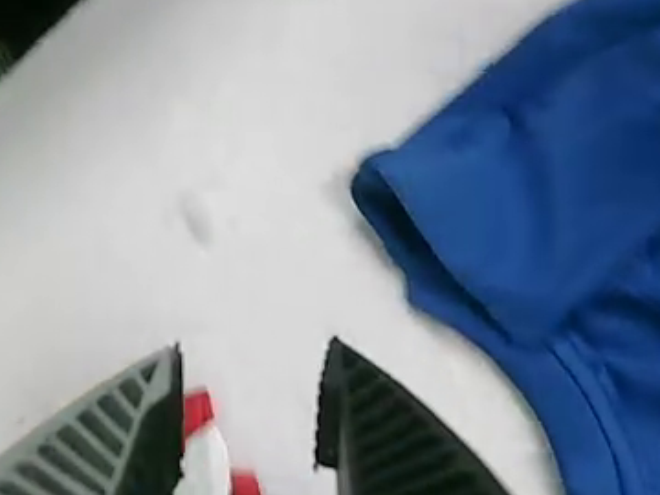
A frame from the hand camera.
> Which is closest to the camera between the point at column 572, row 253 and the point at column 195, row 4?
The point at column 572, row 253
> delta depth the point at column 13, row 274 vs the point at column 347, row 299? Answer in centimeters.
Approx. 6.5 centimeters
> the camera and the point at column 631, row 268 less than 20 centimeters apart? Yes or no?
No
